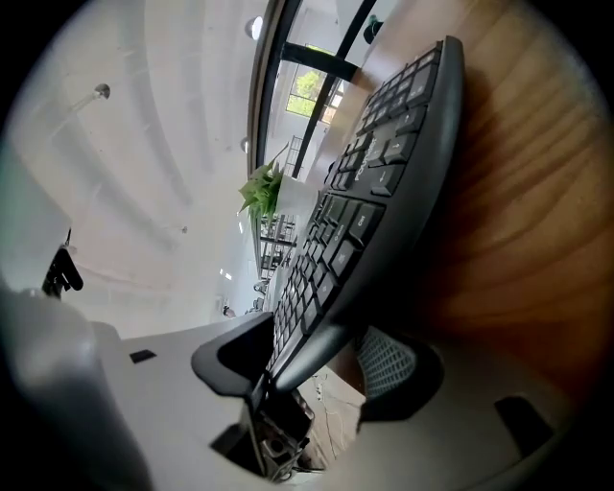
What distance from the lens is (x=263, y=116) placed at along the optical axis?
1.230 ft

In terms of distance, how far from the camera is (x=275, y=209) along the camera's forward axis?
0.34 metres

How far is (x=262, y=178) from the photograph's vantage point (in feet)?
1.01

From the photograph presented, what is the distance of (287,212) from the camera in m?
0.36

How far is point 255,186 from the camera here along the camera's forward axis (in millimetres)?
325

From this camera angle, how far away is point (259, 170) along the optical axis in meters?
0.32

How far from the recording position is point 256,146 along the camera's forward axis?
1.577 ft
